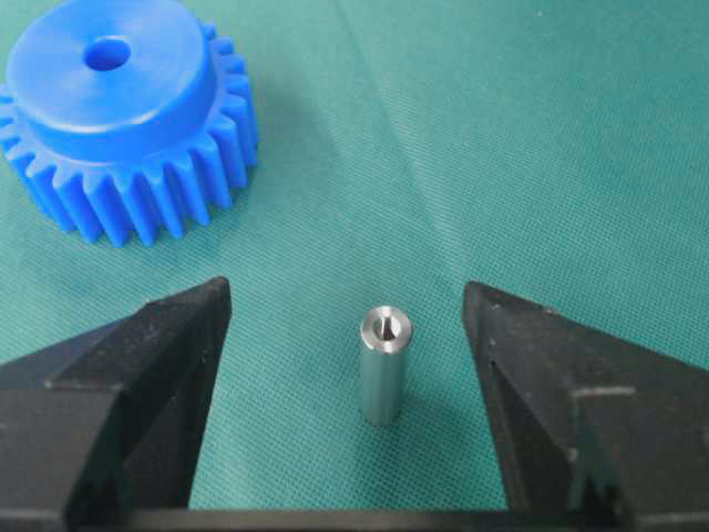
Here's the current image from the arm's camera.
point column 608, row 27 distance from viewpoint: 11.0 inches
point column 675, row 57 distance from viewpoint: 10.7 inches
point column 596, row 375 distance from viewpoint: 4.0 inches
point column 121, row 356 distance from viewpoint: 4.1 inches
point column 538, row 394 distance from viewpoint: 4.4 inches
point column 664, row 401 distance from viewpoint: 3.7 inches
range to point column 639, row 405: 3.7 inches
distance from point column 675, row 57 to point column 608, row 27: 1.1 inches
